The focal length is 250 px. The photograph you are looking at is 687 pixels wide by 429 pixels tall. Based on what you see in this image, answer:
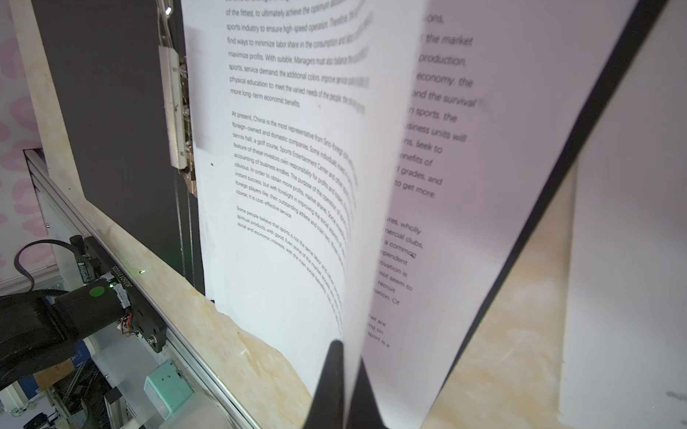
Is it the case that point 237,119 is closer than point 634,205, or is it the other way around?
point 634,205

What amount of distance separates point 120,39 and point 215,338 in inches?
11.00

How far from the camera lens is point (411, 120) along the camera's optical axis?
0.111 meters

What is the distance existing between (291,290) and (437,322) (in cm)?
10.5

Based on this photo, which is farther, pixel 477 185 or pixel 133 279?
pixel 133 279

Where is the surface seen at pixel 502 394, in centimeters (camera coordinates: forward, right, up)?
(13.1, 8.4, -8.9)

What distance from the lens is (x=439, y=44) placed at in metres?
0.098

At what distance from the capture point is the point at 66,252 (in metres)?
0.486

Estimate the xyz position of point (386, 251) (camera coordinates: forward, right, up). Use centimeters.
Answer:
(13.7, 2.4, -1.9)

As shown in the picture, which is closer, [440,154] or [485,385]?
[440,154]

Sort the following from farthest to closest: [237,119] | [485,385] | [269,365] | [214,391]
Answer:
[214,391] → [269,365] → [237,119] → [485,385]

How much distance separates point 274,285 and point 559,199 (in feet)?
0.597

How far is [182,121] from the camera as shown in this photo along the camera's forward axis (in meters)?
0.164

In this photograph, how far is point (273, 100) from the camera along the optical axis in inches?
5.68

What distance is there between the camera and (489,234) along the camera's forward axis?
4.31 inches

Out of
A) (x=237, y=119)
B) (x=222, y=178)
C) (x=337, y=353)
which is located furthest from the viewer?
(x=222, y=178)

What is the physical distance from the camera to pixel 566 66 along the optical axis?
82 millimetres

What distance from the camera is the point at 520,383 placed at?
0.124 meters

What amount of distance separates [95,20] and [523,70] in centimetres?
32.1

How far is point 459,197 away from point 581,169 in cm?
4.1

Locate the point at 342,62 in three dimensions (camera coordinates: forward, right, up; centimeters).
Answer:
(12.0, 0.0, 7.0)

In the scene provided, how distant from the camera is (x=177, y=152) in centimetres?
16.6

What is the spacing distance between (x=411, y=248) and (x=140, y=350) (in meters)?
0.535
